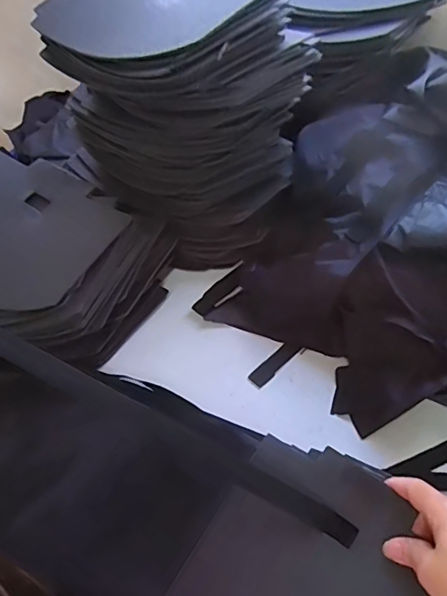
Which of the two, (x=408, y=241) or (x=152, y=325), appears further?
(x=152, y=325)

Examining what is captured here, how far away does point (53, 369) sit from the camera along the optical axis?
0.55m

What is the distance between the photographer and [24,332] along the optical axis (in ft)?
1.75

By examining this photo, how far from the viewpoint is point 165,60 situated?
1.536ft

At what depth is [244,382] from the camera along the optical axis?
1.907 ft

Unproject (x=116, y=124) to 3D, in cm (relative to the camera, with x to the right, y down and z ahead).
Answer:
(-12.7, -20.6, 60.8)

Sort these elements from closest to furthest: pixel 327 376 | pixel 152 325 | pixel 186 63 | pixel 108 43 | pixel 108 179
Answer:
pixel 186 63 < pixel 108 43 < pixel 327 376 < pixel 152 325 < pixel 108 179

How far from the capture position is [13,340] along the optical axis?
541mm

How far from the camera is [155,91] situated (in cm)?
48.8

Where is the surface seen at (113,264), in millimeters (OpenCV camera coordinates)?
(-118, -35, 544)

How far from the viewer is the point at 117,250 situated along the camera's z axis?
54.8 centimetres

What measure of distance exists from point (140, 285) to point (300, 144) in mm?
269

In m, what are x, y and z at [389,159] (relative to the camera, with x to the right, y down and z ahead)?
(0.192, -0.159, 0.572)

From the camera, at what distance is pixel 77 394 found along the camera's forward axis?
0.54 metres

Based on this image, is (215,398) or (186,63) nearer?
(186,63)

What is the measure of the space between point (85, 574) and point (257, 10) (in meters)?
0.56

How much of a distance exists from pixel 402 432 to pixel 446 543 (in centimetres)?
20.3

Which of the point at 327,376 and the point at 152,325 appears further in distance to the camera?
the point at 152,325

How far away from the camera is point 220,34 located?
46.9cm

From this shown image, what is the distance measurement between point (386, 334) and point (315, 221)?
0.542ft

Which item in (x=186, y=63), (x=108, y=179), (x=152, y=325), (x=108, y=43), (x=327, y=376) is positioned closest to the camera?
(x=186, y=63)

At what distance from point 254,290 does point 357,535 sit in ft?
1.06
